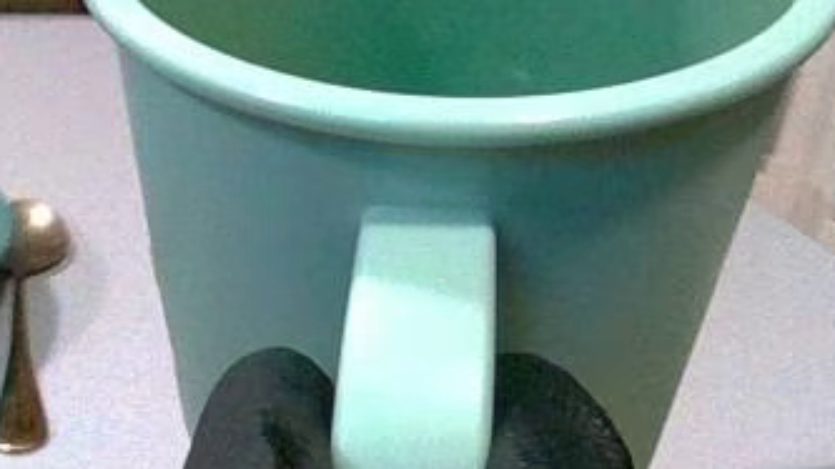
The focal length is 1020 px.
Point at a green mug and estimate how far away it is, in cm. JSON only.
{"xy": [457, 53], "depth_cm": 14.9}
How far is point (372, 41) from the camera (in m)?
0.15
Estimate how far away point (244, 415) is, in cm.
7.6
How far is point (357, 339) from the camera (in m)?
0.08
